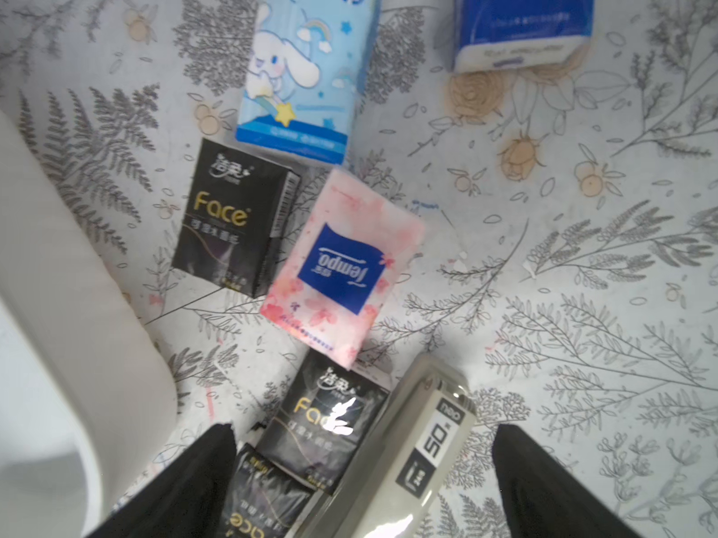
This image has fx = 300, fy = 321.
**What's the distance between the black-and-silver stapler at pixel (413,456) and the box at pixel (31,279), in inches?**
7.0

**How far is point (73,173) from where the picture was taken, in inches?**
6.9

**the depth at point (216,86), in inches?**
6.5

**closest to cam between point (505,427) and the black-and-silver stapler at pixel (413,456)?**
point (505,427)

